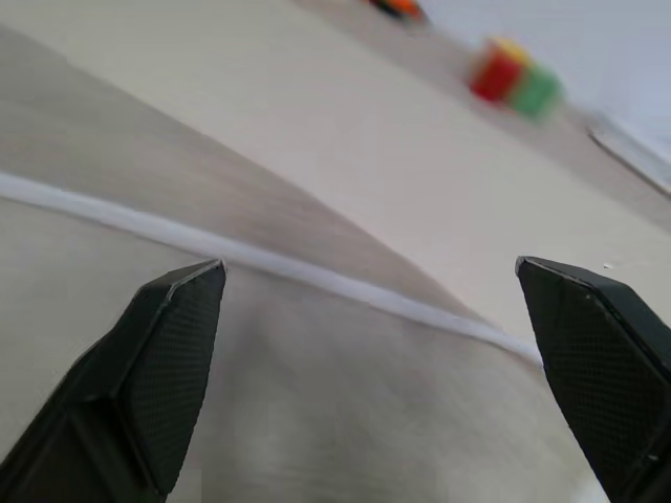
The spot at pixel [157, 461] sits 2.5 inches from the camera.
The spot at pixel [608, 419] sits 2.6 inches from the camera.
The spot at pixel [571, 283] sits 3.0 inches from the camera.
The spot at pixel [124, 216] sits 6.5 inches from the camera.
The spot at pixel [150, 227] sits 6.5 inches from the camera.
